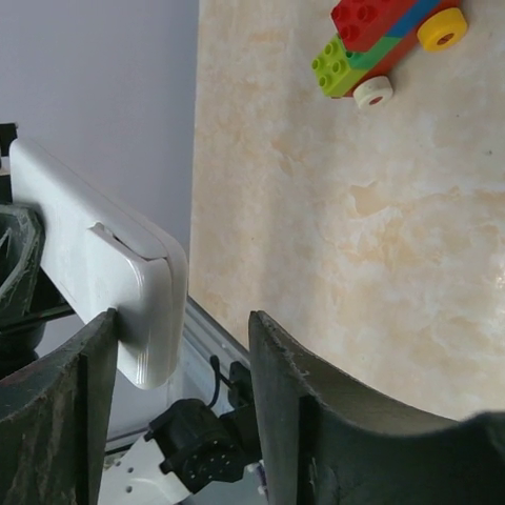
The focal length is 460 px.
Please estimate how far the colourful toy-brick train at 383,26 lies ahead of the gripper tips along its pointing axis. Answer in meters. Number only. 0.215
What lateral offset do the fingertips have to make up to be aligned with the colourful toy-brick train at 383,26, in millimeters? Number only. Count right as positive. 124
